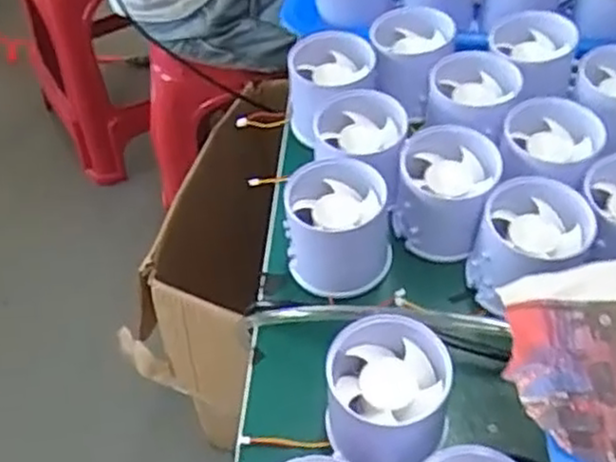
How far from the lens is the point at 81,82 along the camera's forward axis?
1404mm

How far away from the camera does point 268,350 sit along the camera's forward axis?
37.1 centimetres

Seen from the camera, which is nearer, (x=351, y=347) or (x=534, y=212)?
(x=351, y=347)

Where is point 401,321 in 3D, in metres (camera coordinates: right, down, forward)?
(0.040, 0.039, 0.318)

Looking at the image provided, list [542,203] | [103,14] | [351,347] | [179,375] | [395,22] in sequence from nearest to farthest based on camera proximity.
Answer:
[351,347] < [542,203] < [395,22] < [179,375] < [103,14]

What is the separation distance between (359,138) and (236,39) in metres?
0.553

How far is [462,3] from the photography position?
1.624 ft

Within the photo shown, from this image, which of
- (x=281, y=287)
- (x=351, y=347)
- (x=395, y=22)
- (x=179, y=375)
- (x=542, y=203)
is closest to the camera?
(x=351, y=347)

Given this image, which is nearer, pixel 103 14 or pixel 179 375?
pixel 179 375

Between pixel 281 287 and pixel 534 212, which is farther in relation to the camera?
pixel 281 287

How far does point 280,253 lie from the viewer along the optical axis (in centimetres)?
40.3

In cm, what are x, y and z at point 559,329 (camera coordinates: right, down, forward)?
(8.8, 3.4, 25.3)

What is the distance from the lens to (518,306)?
259mm

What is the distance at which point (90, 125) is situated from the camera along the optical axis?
1.417 m

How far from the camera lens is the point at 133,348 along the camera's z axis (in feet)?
3.038

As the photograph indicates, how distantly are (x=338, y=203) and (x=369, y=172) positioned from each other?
0.024 m

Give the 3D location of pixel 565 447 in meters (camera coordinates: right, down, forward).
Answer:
(0.081, 0.068, 0.228)

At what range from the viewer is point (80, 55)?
4.538 ft

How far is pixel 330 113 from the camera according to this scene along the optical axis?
420 millimetres

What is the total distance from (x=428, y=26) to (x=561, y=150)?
5.12 inches

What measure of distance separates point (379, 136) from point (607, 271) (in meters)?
0.180

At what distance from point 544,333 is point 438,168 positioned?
15.6cm

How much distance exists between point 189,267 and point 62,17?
2.026 feet
